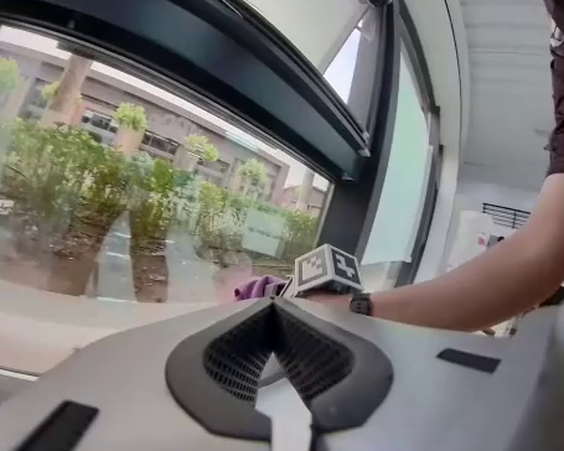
Depth of the spot at column 399, row 228 minus depth of the spot at column 330, row 271 (centimeters)? Round it. Leave out the unit.
101

What depth would a depth sensor at the camera report for the spot at column 434, row 161 (centimeters)? Round it. Leave out the unit.
173

Given the spot at column 229, row 120 and the spot at column 232, row 224, return the one closer to the camera.
spot at column 229, row 120

Is the spot at column 403, row 107 nearer the camera than the spot at column 290, row 169 is? Reply YES or NO.
NO

How long would a straight line from the spot at column 232, row 224 to the spot at column 229, row 120 be (centimeters)? Round it. Leave out the unit.
20

